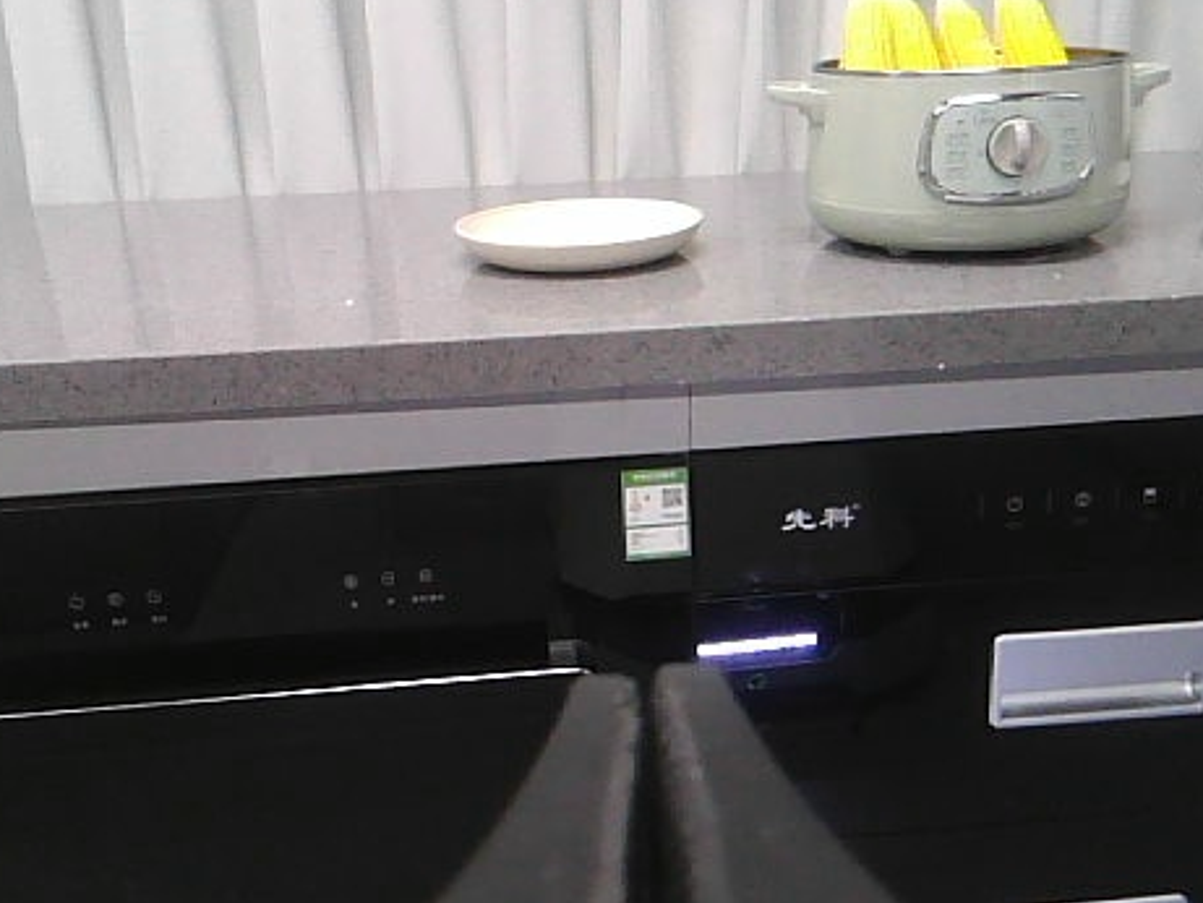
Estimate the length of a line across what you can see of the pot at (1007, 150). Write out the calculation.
Real size: about 22.9 cm
Opposite edges: (810, 159), (1128, 146)
Apparent size = sqrt((1128 - 810)^2 + (159 - 146)^2) = 318 px
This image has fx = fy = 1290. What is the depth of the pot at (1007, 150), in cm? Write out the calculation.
Depth = focal length * real size / apparent size = 1290 * 22.9 / 318 = 92.9 cm
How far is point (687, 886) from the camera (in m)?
0.088
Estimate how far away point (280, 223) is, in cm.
124.2
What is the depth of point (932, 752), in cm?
95.8
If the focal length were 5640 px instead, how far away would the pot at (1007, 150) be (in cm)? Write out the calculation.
Depth = focal length * real size / apparent size = 5640 * 22.9 / 318 = 406.2 cm
